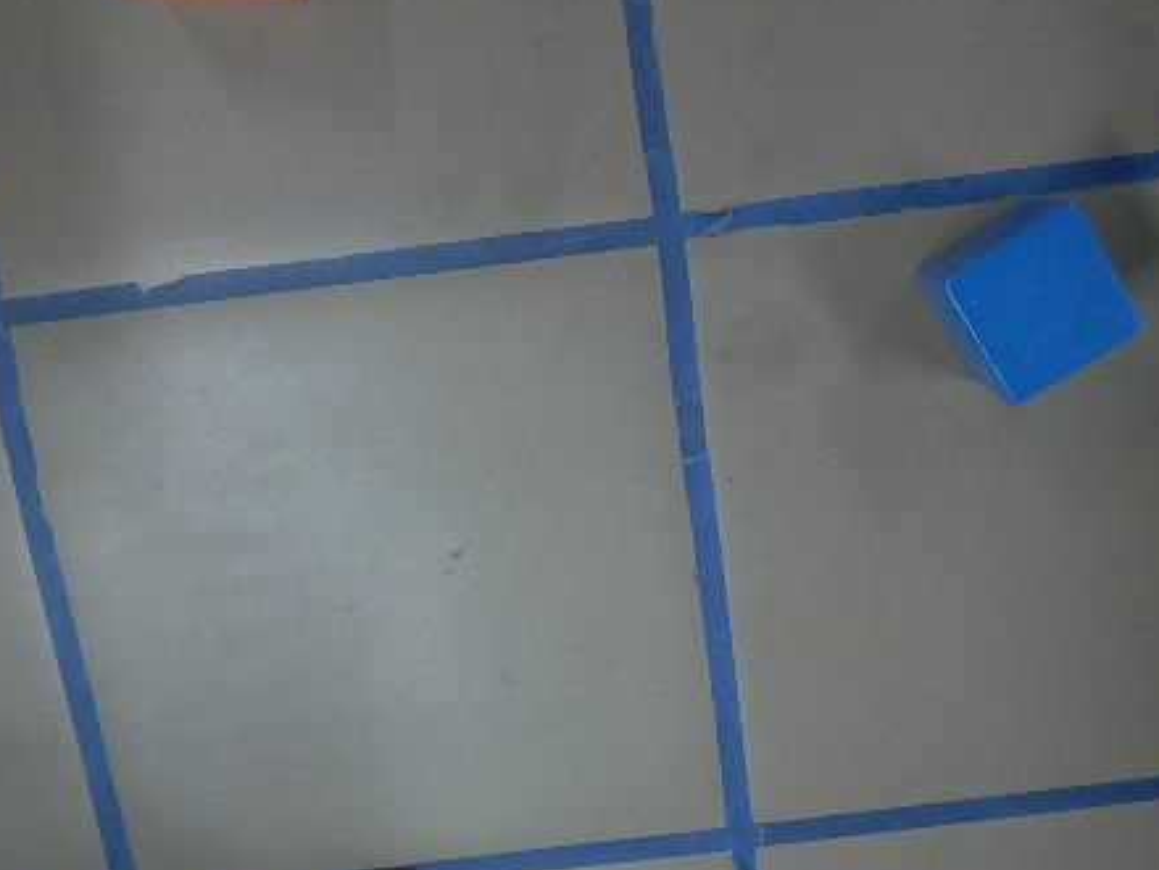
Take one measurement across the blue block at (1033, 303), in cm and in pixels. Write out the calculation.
Actual span ≈ 5.7 cm
Edge pixels: (989, 225), (1074, 374)
Apparent span = √((1074 − 989)² + (374 − 225)²) = 172 px
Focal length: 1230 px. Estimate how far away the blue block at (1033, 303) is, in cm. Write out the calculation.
Distance from the camera = focal length × actual span ÷ apparent span = 1230 × 5.7 ÷ 172 = 40.8 cm
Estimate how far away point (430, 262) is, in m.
0.44
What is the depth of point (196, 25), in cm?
42.0
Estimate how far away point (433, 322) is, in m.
0.44
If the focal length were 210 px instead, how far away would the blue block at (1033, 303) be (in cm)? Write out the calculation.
Distance from the camera = focal length × actual span ÷ apparent span = 210 × 5.7 ÷ 172 = 7.0 cm
